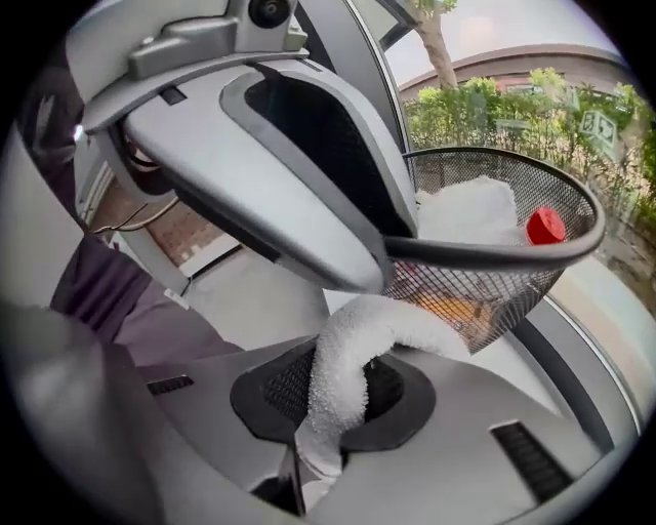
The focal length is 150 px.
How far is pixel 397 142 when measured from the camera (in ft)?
1.020

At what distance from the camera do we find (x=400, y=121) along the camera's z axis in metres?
0.282

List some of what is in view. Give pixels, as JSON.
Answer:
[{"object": "cloth", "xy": [343, 353]}]
